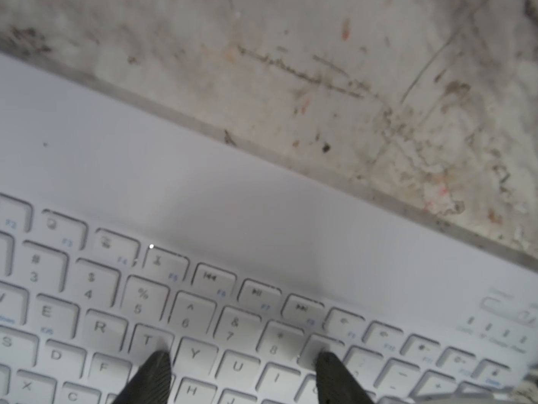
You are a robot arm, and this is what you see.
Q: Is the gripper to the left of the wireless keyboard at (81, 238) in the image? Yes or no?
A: no
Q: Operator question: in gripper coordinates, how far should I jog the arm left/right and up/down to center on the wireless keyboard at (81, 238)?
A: left: 5.2 cm, up: 4.4 cm
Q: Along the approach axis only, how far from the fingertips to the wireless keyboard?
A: around 0.9 cm
